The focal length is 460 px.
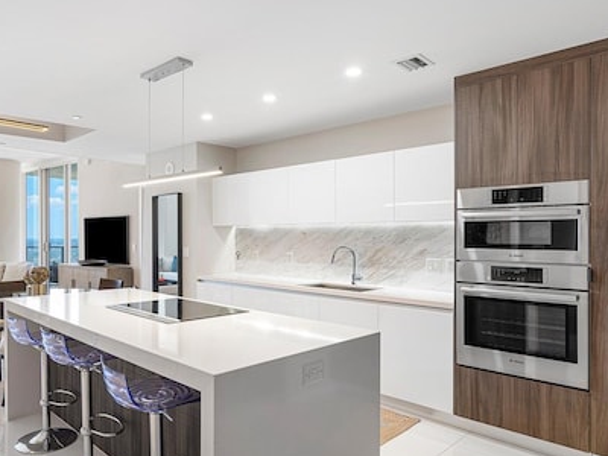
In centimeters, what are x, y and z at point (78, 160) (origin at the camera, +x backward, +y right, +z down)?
(-875, -450, -135)

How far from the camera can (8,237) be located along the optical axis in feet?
28.4

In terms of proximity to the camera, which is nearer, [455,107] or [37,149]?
[455,107]

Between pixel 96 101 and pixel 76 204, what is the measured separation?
245 inches

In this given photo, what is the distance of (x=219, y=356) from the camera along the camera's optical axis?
185 cm

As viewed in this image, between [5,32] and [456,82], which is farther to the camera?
[456,82]

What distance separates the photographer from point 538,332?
3.11 metres

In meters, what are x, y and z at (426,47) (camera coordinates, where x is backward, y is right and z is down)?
(-2.92, 0.72, -1.08)

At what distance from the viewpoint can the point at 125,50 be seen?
2744 millimetres

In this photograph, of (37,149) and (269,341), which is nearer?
(269,341)

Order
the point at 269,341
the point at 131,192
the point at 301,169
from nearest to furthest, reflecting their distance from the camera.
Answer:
1. the point at 269,341
2. the point at 301,169
3. the point at 131,192

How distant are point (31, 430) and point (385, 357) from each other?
2705 mm

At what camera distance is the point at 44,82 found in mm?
3234

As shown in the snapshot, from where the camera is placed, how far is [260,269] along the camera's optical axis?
18.2 ft

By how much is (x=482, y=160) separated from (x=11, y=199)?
8.84m

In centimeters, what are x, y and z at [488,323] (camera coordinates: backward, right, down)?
(-329, 123, 65)

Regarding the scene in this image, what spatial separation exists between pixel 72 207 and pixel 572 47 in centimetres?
902

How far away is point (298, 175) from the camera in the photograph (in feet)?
15.5

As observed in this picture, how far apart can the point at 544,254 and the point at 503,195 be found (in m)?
0.45

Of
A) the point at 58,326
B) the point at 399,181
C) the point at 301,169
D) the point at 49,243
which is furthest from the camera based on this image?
the point at 49,243

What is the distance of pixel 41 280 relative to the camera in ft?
15.1

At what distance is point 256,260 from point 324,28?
3420 millimetres

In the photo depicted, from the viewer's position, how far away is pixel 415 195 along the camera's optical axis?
385cm
